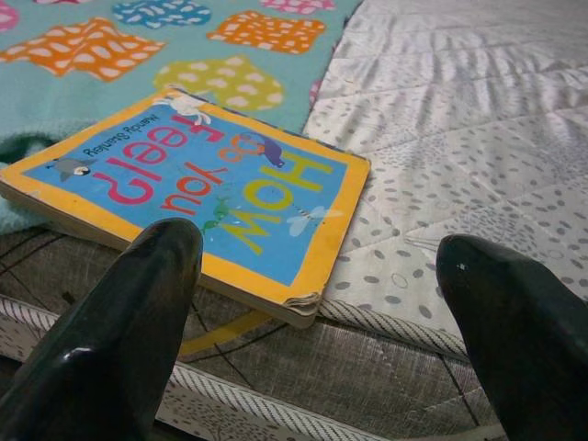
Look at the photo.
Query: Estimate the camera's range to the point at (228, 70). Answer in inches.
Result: 16.1in
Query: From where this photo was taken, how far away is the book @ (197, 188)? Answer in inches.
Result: 9.3in
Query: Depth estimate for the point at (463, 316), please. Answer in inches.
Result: 3.4in
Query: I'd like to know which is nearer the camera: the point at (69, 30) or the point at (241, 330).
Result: the point at (241, 330)
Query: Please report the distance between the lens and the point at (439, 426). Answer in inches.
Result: 7.7in
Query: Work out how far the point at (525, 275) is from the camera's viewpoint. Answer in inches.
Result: 2.8in
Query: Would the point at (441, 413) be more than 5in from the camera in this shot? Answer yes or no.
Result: yes
